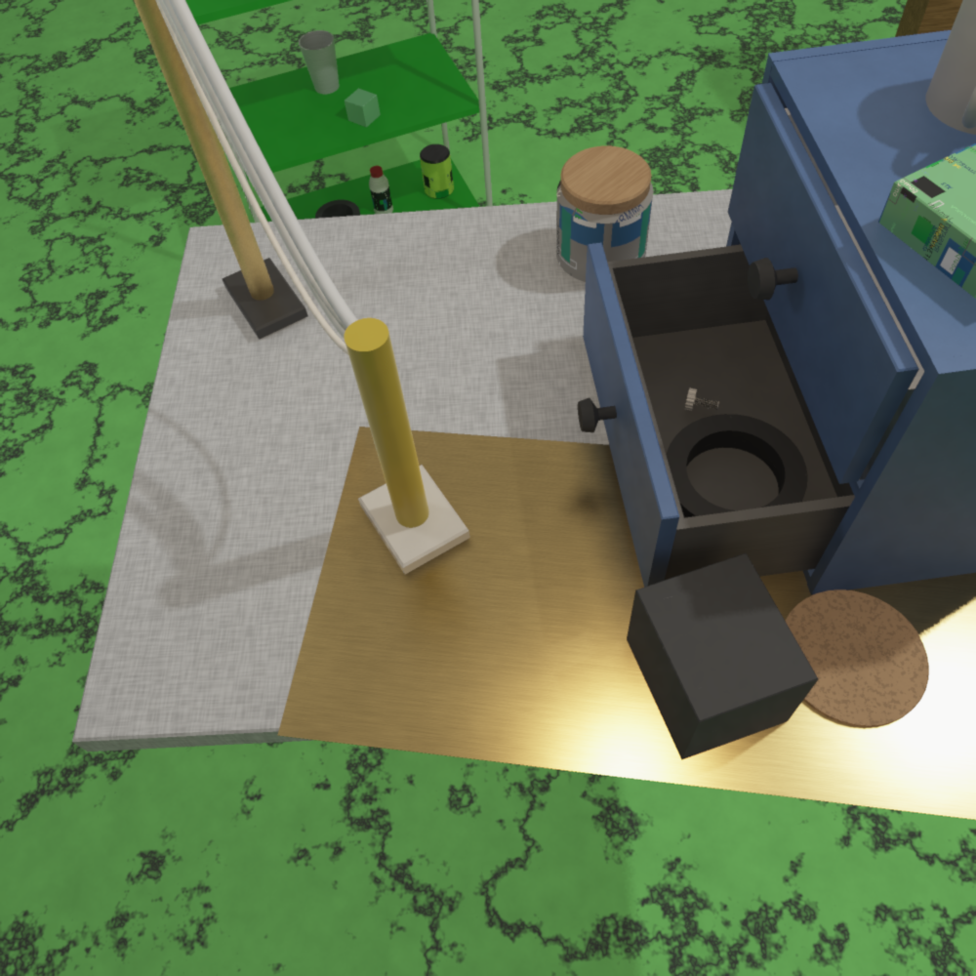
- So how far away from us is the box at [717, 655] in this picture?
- 0.550 m.
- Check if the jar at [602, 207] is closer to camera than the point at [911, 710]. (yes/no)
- No.
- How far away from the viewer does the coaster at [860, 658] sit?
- 0.626 m.
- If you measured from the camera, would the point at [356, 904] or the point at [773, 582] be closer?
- The point at [773, 582].
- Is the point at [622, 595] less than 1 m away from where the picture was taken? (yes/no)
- Yes.
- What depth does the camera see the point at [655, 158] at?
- 2.228 m.
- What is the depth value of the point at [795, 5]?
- 2.570 m.
